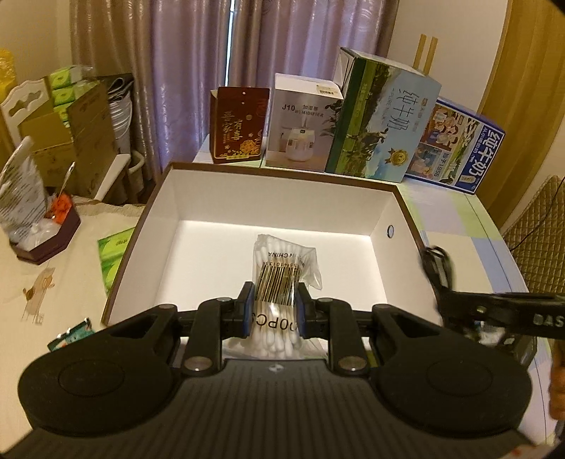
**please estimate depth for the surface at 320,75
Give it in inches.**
That's 47.2 inches.

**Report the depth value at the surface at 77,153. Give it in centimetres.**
Maybe 71.9 centimetres.

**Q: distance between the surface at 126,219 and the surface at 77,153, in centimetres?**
Estimated: 33.3 centimetres.

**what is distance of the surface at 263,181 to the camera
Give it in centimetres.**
36.2 centimetres.

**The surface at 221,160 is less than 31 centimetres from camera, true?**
nope

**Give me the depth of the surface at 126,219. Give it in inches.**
29.4 inches, roughly.

